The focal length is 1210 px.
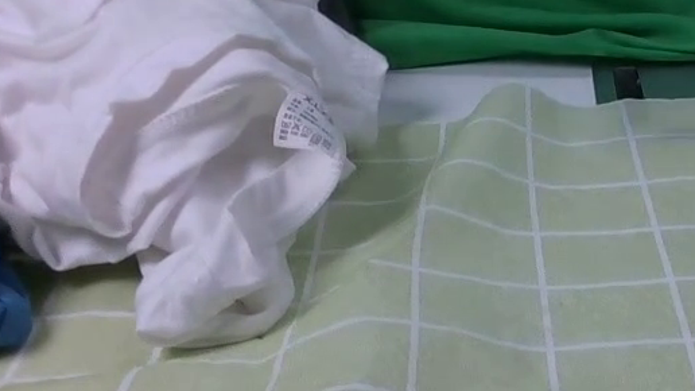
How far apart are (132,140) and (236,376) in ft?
0.316

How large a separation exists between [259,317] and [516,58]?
26.4 cm

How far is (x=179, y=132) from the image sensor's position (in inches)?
17.55

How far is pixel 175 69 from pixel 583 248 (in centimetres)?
16.2

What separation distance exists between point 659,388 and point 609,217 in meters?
0.115

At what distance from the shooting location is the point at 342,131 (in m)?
0.489

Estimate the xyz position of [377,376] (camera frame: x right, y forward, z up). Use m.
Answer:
(0.009, 0.382, -0.057)

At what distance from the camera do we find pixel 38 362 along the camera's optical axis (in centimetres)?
43.2

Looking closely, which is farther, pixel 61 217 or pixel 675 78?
pixel 675 78

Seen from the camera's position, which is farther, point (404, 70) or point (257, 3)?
point (404, 70)

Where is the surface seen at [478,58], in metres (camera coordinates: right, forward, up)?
(0.068, 0.632, 0.070)

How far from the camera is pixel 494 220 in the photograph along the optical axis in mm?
477

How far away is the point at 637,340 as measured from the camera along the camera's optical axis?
40.1cm

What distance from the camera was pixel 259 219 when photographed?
43.8cm

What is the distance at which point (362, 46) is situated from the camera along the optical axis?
52.1cm

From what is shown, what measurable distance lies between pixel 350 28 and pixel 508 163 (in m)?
0.136

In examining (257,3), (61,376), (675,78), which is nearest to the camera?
(61,376)

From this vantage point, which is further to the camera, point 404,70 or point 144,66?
point 404,70

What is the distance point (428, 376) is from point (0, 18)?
221 mm

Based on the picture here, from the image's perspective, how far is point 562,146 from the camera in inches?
21.12

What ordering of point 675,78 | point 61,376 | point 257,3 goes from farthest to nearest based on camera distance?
point 675,78 > point 257,3 > point 61,376

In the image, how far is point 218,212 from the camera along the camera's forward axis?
437 mm

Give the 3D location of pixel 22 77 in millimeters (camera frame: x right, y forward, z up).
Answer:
(-116, 473, 42)
